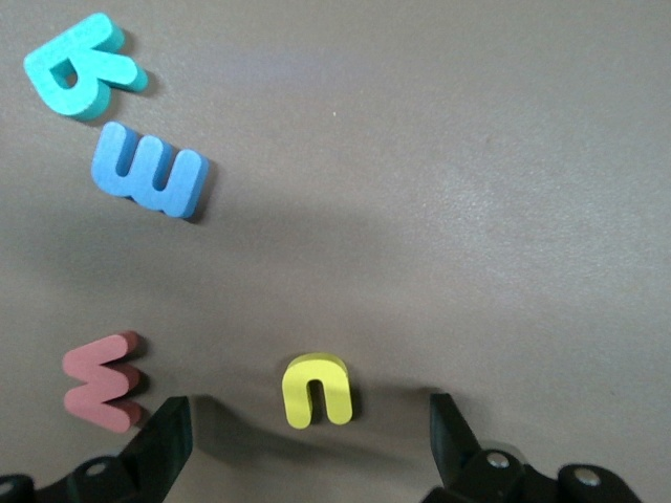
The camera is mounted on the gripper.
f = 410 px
Tell me how far into the scene the point at (93, 87) sits, measured from the camera. (in inches)
Around 5.4 in.
The point at (492, 461) vs the point at (641, 268): is the first one nearer the camera? Return a boolean.
True
How far is the point at (598, 102) from me, looking through this camera? (in inches)
Around 5.5 in.
In three-dimensional space, how far apart are the point at (93, 87) and the point at (641, 268)? (in inches)
Around 7.9 in.
Depth of the point at (41, 209) from the viewer? (in inches)
Around 5.9 in.
Give me the range from the camera to the point at (279, 149). (in inches)
Around 5.7 in.
